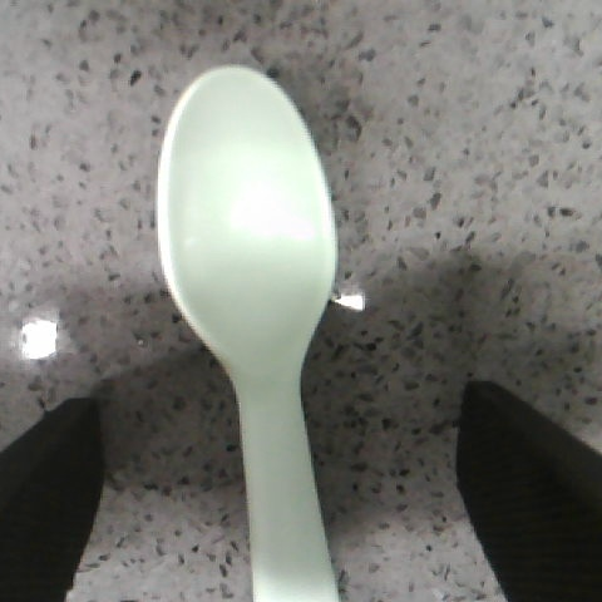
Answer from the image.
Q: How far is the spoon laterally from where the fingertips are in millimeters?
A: Left: 6 mm.
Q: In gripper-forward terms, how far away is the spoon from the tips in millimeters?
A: 6 mm.
